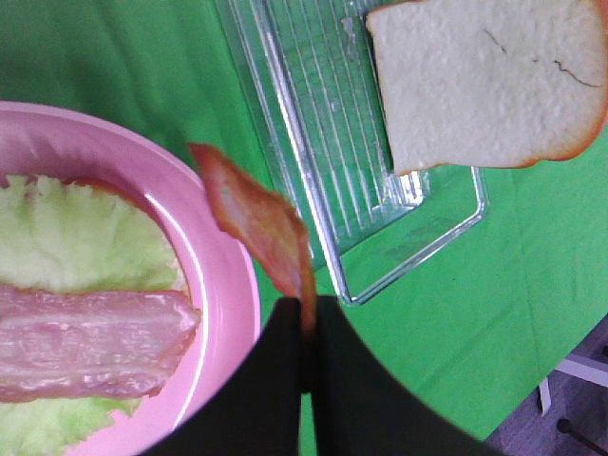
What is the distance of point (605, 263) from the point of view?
21.39 inches

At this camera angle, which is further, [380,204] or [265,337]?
[380,204]

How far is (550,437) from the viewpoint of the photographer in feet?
6.354

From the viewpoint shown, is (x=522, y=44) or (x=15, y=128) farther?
(x=522, y=44)

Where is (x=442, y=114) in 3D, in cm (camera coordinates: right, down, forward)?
(8.5, -5.6, 28.5)

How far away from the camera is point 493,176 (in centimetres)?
40.3

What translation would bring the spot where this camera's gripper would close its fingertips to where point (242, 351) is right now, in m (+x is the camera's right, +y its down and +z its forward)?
(-0.030, 0.043, 0.122)

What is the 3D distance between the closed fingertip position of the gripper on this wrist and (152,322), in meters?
0.109

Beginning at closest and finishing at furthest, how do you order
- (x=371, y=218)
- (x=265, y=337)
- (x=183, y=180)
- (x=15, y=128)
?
(x=265, y=337), (x=15, y=128), (x=183, y=180), (x=371, y=218)

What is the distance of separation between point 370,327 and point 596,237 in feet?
1.124

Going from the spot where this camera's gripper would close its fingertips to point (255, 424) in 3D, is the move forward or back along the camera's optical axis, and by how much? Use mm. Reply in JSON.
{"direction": "back", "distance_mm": 54}

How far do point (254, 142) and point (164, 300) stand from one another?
0.102 metres

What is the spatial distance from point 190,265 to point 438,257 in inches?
8.41

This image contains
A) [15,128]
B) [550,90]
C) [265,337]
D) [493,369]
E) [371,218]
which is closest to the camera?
[265,337]

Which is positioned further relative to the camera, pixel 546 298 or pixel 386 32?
pixel 546 298

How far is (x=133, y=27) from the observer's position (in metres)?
0.224

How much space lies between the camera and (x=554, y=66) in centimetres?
23.1

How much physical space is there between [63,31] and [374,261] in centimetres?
20.5

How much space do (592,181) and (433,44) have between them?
1.117 ft

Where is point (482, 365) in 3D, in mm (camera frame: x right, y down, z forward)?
(158, 139, 414)

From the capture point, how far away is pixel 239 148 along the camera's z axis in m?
0.261

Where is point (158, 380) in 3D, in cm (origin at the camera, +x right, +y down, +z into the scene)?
(-6.4, 7.7, 21.1)

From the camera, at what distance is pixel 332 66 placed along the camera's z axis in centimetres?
29.3

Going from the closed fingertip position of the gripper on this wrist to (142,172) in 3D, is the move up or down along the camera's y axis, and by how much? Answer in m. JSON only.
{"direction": "up", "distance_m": 0.047}

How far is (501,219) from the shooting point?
0.415 metres

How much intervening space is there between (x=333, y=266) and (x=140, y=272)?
0.322 ft

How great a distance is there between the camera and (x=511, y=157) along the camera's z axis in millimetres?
263
